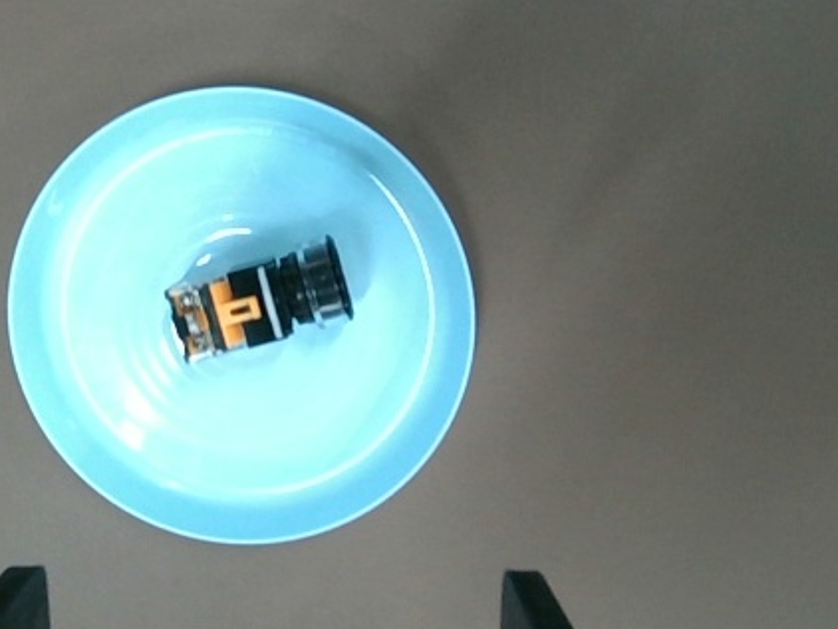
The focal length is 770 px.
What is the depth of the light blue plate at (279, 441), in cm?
30.6
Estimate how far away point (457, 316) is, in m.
0.308
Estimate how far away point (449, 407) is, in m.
0.314
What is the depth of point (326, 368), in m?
0.321
